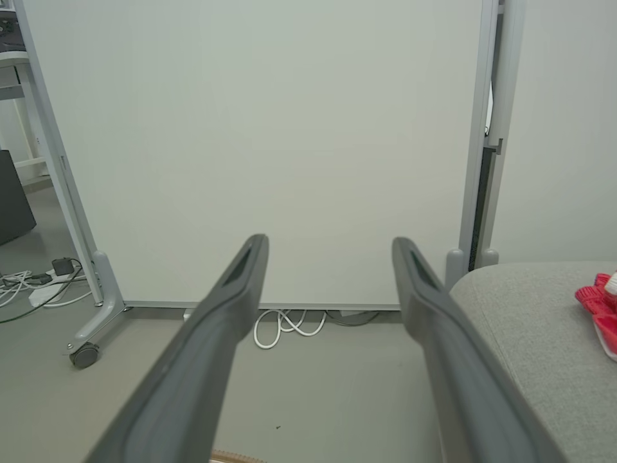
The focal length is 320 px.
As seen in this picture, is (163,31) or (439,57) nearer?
(439,57)

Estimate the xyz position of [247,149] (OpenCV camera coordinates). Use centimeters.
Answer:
(-13.9, -18.5, 72.3)

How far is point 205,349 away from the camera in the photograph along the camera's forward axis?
6.7 centimetres

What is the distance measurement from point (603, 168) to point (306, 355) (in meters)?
0.795

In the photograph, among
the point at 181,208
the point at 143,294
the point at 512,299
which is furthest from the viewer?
the point at 143,294

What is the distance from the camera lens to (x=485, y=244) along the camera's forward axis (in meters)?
0.720

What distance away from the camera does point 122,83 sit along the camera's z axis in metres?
0.710

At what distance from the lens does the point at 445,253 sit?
74.5cm

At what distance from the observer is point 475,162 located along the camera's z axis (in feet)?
2.138

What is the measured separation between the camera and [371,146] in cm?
67.5

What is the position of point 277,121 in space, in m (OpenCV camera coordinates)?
(-0.068, -0.238, 0.687)

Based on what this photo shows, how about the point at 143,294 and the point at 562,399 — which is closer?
the point at 562,399

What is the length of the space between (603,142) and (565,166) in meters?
0.081

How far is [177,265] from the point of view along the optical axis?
0.884 meters

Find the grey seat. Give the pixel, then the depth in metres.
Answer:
(535, 348), 0.302 metres

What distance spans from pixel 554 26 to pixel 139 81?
84.1 cm

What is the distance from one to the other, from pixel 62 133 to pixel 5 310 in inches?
29.79

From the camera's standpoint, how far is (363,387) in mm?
693
